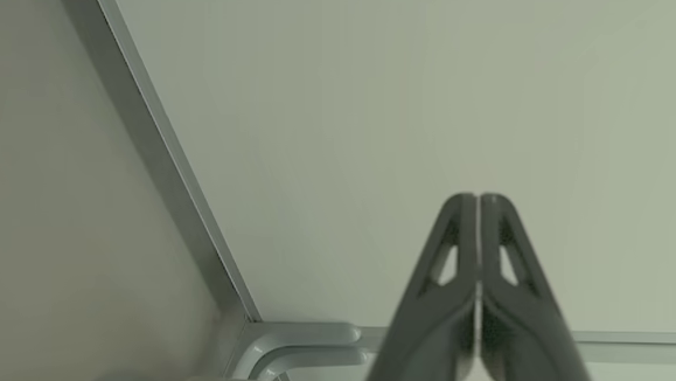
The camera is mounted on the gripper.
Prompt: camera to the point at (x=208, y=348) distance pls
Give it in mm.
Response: Estimated at 949 mm.

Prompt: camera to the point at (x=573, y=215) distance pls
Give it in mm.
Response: Estimated at 662 mm.

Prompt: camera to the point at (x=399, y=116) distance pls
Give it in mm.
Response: Estimated at 642 mm.

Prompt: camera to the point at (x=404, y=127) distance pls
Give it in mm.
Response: Estimated at 650 mm.

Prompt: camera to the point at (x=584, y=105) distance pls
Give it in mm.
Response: Estimated at 566 mm.

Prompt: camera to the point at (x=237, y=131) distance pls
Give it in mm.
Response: Estimated at 716 mm.

